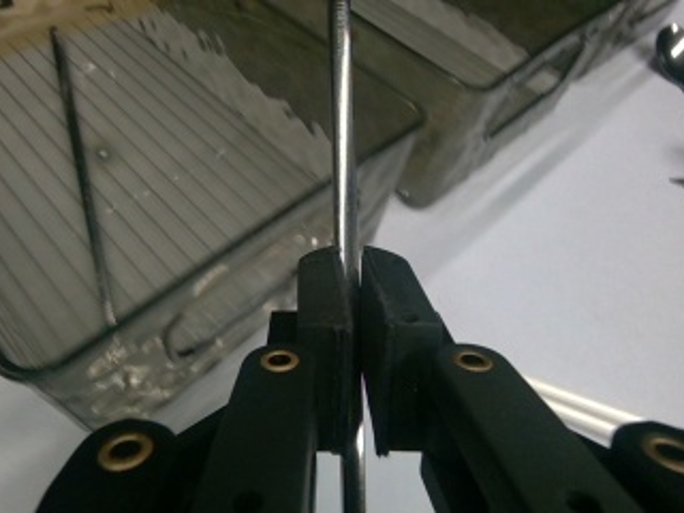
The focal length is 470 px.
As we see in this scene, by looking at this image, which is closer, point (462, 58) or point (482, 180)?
point (482, 180)

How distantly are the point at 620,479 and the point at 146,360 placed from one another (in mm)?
118

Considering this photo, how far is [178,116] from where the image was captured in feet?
0.837

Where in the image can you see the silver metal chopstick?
(343, 137)

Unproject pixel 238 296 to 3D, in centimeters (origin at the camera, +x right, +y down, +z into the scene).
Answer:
(-3.5, 1.3, 15.2)

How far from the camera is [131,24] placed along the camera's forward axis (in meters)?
0.292

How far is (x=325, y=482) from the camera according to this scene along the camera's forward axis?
16.9 cm

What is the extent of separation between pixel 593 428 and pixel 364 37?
7.53 inches

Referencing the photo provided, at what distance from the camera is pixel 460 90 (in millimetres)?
186

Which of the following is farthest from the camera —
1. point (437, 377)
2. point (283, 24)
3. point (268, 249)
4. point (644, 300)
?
point (644, 300)

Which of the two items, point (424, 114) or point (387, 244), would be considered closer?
point (424, 114)

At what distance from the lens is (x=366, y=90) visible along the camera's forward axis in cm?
18.6

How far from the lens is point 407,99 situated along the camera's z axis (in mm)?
176

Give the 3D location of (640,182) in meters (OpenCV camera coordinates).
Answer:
(0.180, -0.045, 0.294)

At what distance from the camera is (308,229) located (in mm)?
158

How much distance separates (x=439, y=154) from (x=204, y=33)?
142 mm

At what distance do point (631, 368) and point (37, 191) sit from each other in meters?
0.290

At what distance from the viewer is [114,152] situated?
0.234 meters
